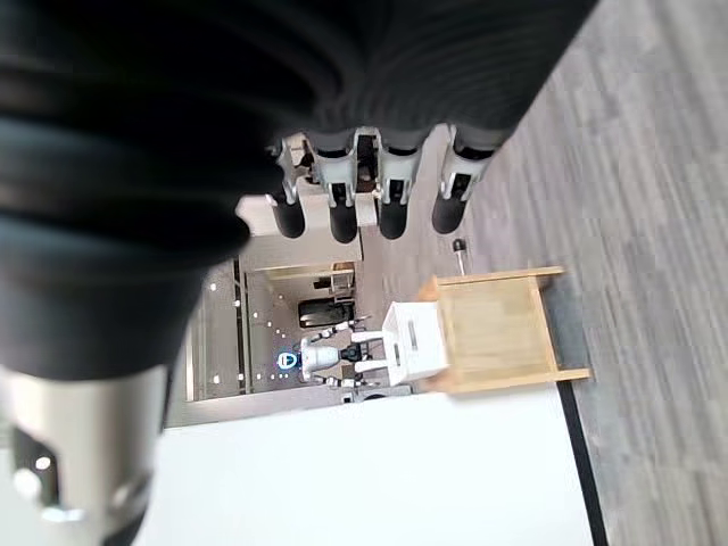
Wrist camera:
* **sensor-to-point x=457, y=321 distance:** 1062mm
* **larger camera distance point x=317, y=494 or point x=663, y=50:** Point x=317, y=494
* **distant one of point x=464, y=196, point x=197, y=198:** Point x=464, y=196
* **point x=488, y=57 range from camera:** 76mm
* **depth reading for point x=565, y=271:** 1102mm
